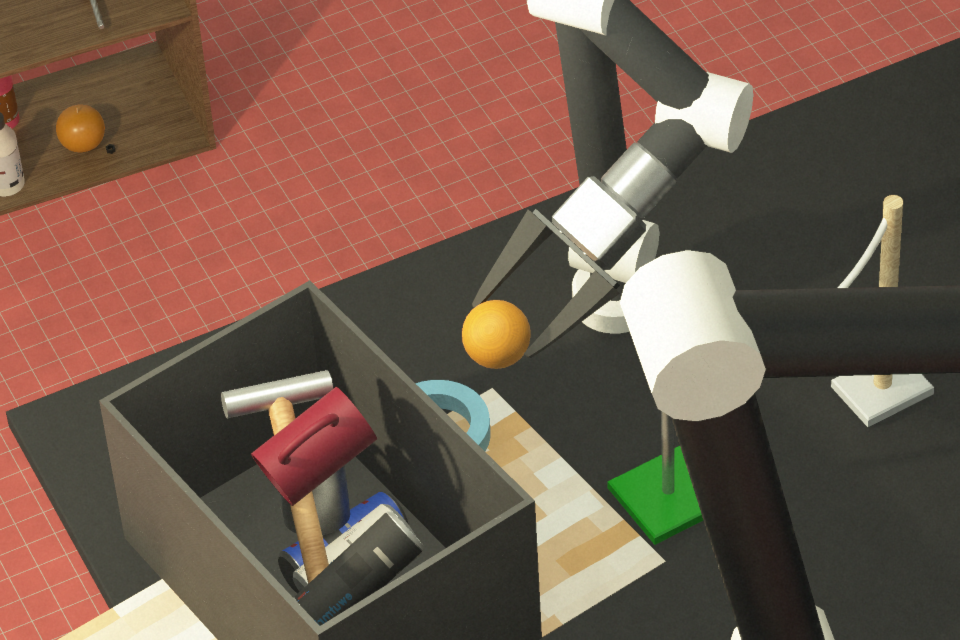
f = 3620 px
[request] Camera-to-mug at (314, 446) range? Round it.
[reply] 3.6 meters
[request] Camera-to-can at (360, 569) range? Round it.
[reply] 3.6 meters
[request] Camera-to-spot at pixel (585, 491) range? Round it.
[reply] 3.8 meters
